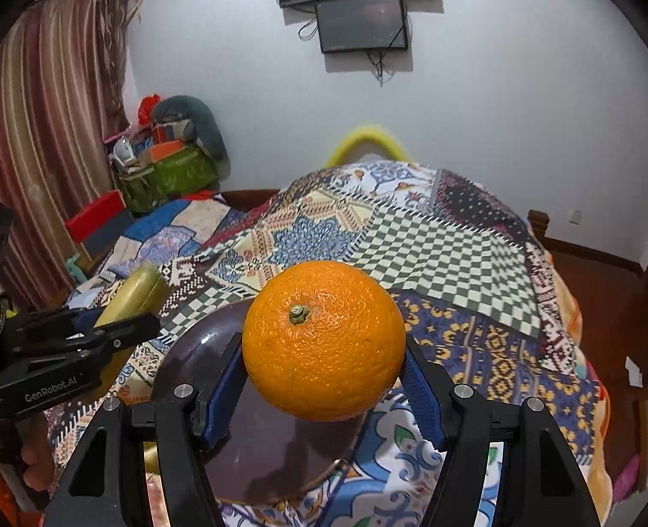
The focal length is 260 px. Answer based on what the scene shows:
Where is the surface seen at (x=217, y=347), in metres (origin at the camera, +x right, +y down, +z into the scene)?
(-0.104, 0.081, 0.234)

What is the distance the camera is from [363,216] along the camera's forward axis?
0.43 m

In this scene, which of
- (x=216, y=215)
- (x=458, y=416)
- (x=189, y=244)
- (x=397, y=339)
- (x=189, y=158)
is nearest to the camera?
(x=458, y=416)

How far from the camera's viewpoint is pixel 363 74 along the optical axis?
3.281 ft

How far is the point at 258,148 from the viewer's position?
4.648ft

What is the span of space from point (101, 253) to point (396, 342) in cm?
115.5

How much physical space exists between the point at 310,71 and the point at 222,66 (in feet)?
1.78

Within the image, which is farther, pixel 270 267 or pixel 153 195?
pixel 153 195

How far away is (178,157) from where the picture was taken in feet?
4.17

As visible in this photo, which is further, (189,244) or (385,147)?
(385,147)

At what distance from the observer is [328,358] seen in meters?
0.08

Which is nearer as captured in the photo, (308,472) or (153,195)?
(308,472)

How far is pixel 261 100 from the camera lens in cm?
121.6

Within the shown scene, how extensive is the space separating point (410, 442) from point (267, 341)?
144 millimetres

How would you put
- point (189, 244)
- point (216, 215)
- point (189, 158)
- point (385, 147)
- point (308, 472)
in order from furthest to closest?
point (189, 158), point (385, 147), point (216, 215), point (189, 244), point (308, 472)

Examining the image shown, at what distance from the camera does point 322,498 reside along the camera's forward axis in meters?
0.12

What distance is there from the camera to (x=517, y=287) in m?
0.27

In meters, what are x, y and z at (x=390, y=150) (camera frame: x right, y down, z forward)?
(0.328, -0.558, 1.199)

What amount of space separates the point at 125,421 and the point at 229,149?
5.560 feet

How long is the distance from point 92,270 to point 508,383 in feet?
3.90

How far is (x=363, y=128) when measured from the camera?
3.862 feet

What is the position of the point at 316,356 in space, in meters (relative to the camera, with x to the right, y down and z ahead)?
(-0.002, 0.028, 0.078)
